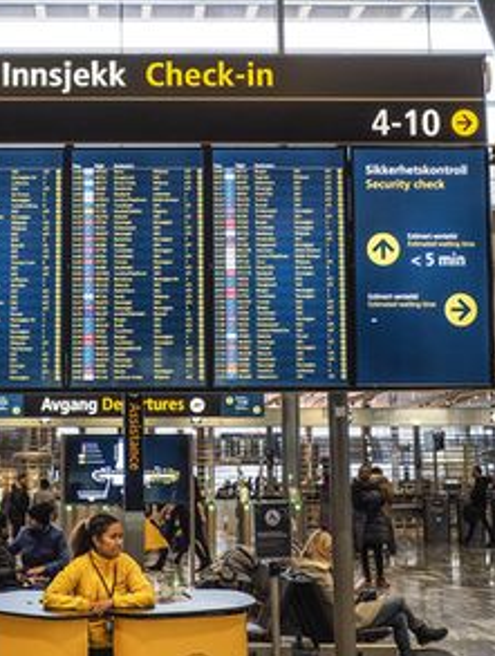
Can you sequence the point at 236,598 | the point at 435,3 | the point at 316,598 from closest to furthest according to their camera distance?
1. the point at 236,598
2. the point at 316,598
3. the point at 435,3

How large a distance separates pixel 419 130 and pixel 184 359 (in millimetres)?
2087

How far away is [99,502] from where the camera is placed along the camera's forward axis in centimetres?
2078

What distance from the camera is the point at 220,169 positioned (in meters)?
7.95

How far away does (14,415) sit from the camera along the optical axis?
26455 millimetres

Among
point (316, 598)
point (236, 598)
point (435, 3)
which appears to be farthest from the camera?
point (435, 3)

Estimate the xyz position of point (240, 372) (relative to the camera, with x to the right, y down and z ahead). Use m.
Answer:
(-0.04, 0.27, 7.74)

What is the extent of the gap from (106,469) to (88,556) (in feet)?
45.2

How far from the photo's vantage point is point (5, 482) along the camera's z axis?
34758 millimetres

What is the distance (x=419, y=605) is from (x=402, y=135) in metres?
8.48

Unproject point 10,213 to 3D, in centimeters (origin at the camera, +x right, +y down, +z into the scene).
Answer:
(-147, -70, 777)

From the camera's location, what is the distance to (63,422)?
27.6m

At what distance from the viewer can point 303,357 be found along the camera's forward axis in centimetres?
780

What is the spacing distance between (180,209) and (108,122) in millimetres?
722

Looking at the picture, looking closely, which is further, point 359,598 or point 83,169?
point 359,598

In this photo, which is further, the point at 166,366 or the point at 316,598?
the point at 316,598

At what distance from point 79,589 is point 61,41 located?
13834 mm

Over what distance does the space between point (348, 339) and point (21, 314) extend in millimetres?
1991

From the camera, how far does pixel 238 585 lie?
11.7m

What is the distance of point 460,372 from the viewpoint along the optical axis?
25.6 feet

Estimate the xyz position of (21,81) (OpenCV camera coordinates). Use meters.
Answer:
(-1.43, -1.56, 7.90)

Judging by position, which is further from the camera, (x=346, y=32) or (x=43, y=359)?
(x=346, y=32)

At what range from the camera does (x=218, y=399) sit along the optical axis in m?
21.6
